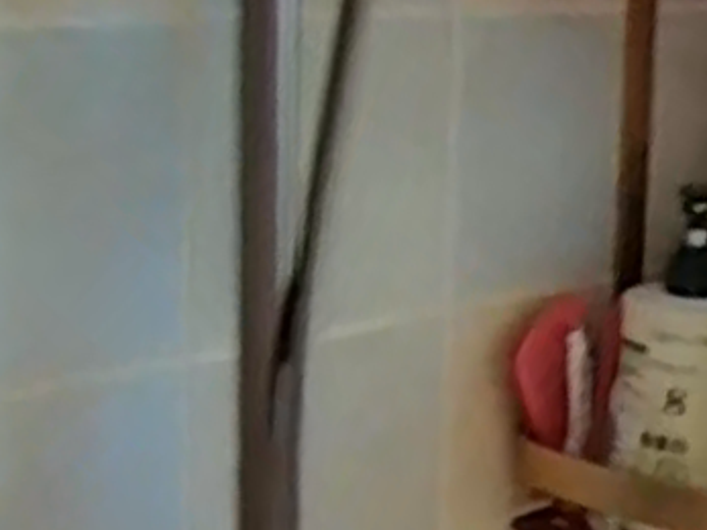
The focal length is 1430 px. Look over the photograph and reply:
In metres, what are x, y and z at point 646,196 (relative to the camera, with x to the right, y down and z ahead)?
(0.170, -0.040, 0.821)

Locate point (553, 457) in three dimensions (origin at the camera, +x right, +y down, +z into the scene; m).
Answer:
(0.105, 0.101, 0.746)

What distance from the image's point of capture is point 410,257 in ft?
2.240

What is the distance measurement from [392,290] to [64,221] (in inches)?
6.29

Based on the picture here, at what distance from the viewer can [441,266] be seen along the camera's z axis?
71.1cm

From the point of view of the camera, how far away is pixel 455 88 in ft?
2.285

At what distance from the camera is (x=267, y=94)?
0.577m

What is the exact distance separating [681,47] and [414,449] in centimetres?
28.4

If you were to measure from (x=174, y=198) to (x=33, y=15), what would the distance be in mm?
97

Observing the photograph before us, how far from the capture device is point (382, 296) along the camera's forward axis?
660 mm

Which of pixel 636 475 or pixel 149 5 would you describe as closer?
pixel 149 5

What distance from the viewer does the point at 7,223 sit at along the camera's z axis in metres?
0.578

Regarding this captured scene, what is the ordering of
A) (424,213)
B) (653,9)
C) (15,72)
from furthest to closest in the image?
1. (653,9)
2. (424,213)
3. (15,72)

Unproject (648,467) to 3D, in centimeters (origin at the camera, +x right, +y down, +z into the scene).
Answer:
(15.4, 10.6, 74.0)

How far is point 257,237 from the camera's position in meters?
0.595

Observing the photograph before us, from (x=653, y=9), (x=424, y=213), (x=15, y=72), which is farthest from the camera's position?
(x=653, y=9)

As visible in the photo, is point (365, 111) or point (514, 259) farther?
point (514, 259)

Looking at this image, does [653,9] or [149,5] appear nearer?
[149,5]

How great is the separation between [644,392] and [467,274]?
11.2 cm

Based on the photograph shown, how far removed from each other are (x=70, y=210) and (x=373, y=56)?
0.145m

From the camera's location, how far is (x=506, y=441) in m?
0.780

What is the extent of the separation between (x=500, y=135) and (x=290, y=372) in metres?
0.189

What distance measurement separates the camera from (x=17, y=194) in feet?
1.902
